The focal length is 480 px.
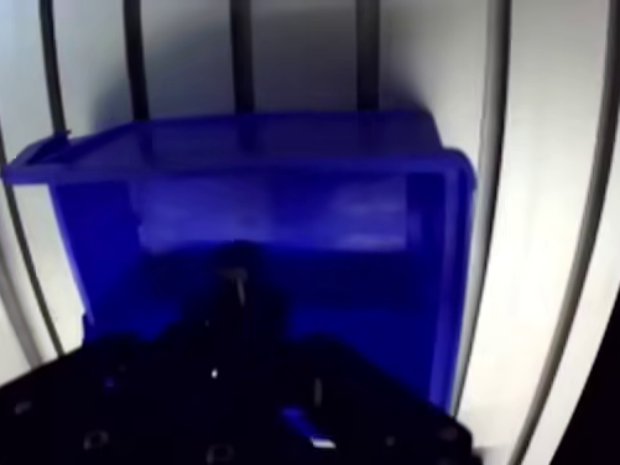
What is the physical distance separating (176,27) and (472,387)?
0.735 feet

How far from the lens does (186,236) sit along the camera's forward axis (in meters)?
0.22

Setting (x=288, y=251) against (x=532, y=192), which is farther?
(x=288, y=251)

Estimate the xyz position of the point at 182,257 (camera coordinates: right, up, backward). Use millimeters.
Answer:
(-61, -12, -223)

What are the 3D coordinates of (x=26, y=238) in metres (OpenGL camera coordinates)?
(-0.166, -0.002, -0.242)

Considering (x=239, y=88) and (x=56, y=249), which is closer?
(x=239, y=88)

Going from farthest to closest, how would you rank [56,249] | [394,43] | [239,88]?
[56,249] → [239,88] → [394,43]

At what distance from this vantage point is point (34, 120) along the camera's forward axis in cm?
20.9

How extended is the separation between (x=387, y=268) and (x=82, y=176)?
0.13m

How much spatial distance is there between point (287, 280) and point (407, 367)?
0.230ft

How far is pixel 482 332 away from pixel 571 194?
0.08 meters

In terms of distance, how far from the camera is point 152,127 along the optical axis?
0.592 feet

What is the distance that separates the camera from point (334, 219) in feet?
0.65

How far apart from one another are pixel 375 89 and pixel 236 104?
0.188 ft

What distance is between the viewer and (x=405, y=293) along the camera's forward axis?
207 millimetres

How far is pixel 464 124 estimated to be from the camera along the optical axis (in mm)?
176

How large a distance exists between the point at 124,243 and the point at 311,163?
5.25 inches

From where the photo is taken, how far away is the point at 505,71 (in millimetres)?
166

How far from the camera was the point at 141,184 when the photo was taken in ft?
0.69

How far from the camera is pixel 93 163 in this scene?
0.441 feet

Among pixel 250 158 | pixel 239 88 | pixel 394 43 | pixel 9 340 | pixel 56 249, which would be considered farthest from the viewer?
pixel 9 340

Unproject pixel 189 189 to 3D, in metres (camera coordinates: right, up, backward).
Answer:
(-0.053, 0.019, -0.206)

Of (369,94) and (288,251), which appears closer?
(369,94)
